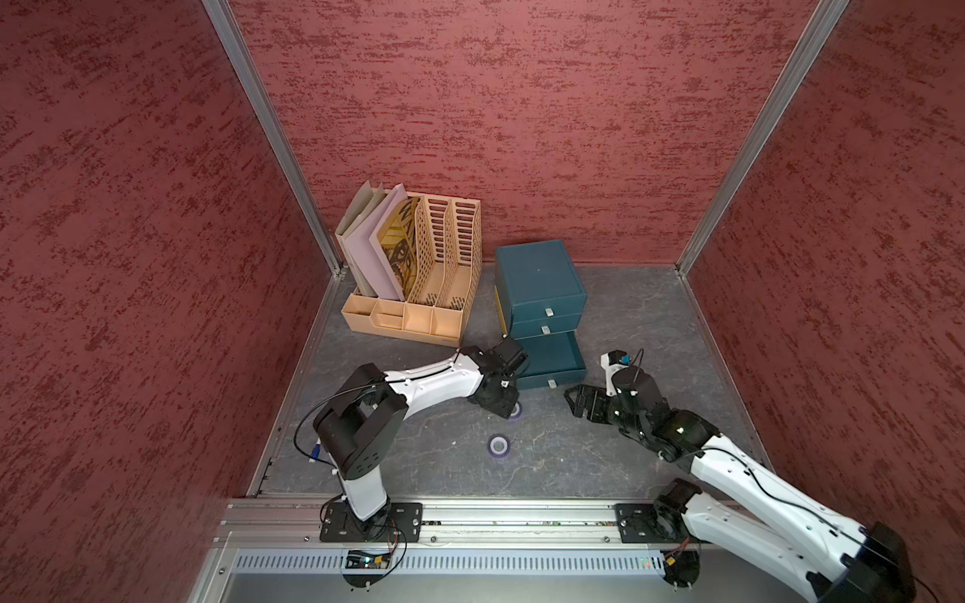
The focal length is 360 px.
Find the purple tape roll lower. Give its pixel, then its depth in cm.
(498, 445), 85.7 cm
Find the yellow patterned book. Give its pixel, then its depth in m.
(398, 238), 1.006 m
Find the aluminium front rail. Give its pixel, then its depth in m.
(459, 538), 0.748 m
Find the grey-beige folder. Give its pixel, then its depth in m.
(368, 197), 0.968 m
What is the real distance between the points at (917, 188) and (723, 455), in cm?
53.5
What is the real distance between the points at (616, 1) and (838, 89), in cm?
46.7
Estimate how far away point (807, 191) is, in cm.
78.4
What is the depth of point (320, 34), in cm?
75.7
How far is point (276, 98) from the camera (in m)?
0.86
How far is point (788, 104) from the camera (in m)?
0.84
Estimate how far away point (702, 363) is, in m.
1.01
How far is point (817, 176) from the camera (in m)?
0.76
